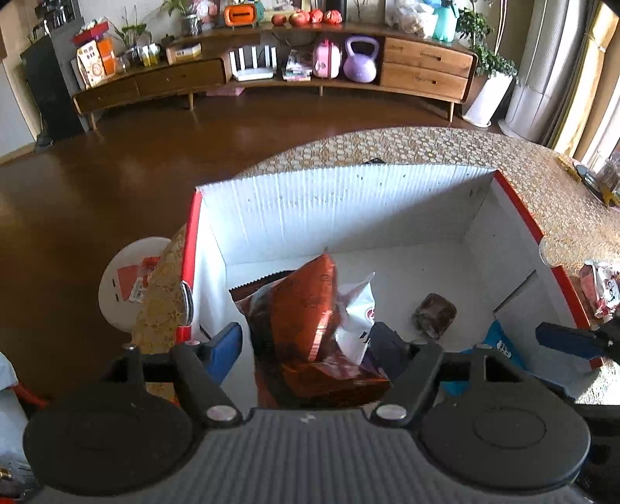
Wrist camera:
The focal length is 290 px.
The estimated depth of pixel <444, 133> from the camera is 46.5 cm.
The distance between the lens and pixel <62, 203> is 116.0 cm.
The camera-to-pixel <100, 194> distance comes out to 116.6 cm.
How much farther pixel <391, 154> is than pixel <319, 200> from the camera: 17.1 cm.
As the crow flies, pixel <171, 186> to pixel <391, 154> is 106.1 cm.
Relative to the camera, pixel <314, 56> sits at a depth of 126.0 cm.
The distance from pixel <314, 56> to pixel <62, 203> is 159.4 cm.
